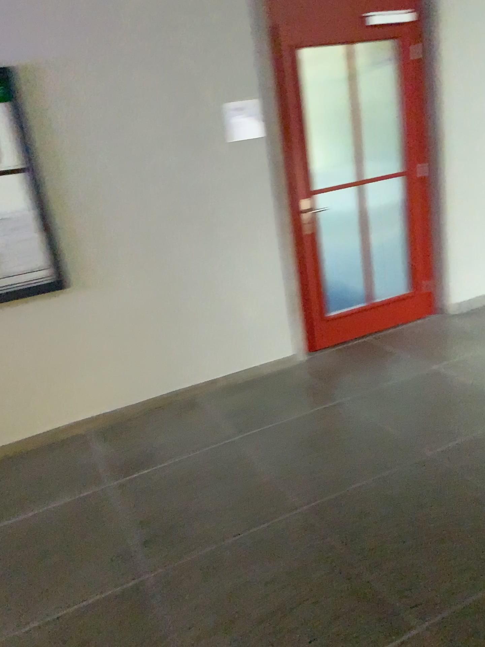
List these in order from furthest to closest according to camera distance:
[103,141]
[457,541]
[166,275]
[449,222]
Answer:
[449,222]
[166,275]
[103,141]
[457,541]

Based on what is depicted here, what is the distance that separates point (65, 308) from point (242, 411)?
3.83 ft

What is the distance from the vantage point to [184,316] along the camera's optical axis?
333 cm

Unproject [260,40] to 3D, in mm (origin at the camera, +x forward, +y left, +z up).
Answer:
(3168, -112, 1631)

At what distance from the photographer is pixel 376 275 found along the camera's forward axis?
423cm

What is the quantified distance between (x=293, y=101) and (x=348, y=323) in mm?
1592

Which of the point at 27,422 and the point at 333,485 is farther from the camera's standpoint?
the point at 27,422

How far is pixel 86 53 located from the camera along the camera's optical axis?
278cm

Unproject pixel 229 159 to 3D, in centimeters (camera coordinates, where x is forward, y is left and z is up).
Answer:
(323, 7, 95)

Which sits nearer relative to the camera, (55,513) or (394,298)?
(55,513)

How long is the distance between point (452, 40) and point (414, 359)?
7.14 ft

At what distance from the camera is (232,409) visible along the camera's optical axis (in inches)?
125

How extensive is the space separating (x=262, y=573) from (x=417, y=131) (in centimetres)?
312

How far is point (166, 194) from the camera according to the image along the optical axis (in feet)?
10.2

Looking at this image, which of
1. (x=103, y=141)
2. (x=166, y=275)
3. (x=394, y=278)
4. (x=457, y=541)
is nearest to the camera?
(x=457, y=541)

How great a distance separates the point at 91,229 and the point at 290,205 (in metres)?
1.25

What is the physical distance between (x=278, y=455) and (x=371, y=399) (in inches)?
28.2

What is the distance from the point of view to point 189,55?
3.00 meters

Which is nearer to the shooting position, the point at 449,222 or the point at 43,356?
the point at 43,356

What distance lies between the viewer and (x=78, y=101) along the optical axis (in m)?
2.82

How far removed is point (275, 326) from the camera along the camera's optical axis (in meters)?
3.62

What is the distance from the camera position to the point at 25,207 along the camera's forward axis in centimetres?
281

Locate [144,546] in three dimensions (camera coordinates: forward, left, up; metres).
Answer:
(2.15, 0.39, -0.92)
